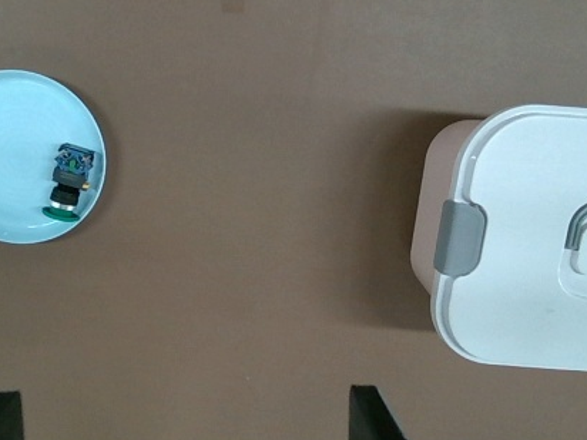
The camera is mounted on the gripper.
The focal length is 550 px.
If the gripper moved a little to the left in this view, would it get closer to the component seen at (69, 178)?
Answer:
yes
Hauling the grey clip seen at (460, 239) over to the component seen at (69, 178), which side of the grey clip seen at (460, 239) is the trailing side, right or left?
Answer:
right
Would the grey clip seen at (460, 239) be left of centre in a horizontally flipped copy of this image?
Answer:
yes
